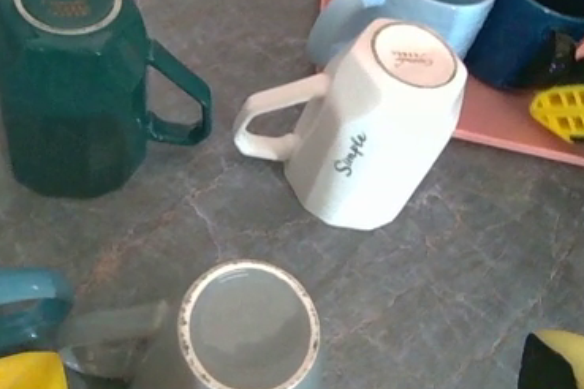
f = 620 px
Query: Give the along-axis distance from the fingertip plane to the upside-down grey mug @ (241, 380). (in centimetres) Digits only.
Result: 8.6
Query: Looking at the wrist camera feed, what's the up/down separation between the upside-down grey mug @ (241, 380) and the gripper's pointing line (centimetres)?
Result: down by 9.6
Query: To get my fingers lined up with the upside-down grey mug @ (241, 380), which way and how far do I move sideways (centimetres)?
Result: left by 1.7
